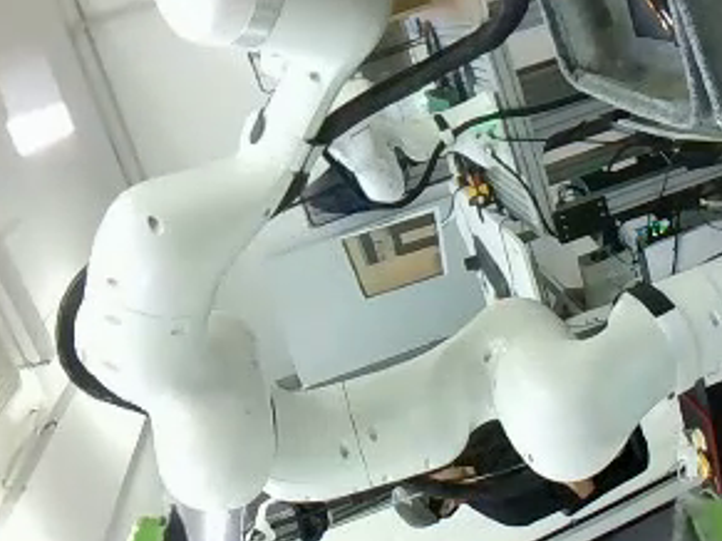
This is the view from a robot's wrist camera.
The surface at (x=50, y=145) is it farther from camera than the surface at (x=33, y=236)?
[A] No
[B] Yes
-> [B]
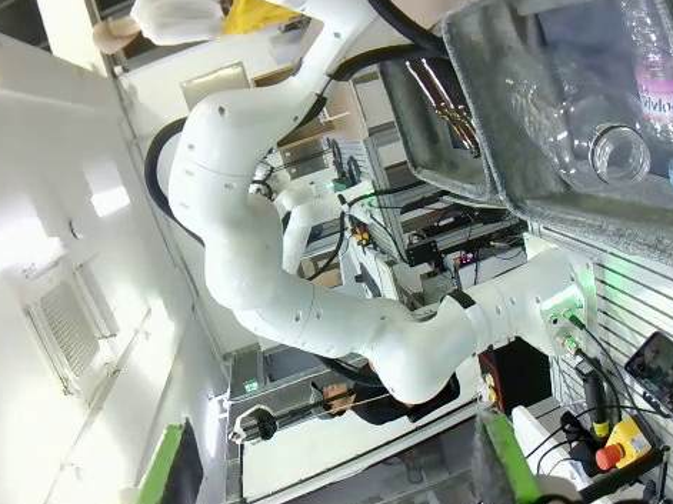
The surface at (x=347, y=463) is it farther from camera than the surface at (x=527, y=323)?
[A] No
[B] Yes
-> [B]
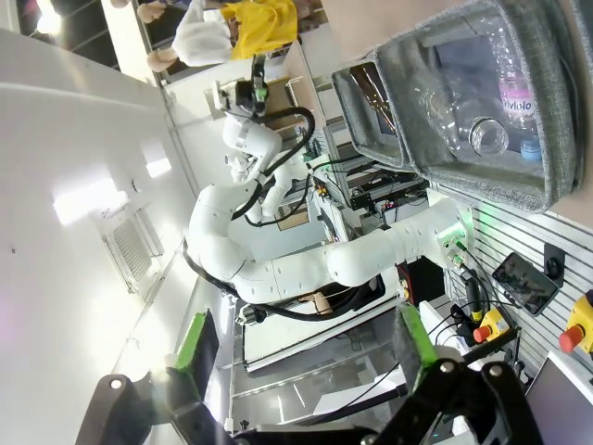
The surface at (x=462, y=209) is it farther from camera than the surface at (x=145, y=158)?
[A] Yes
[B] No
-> [B]
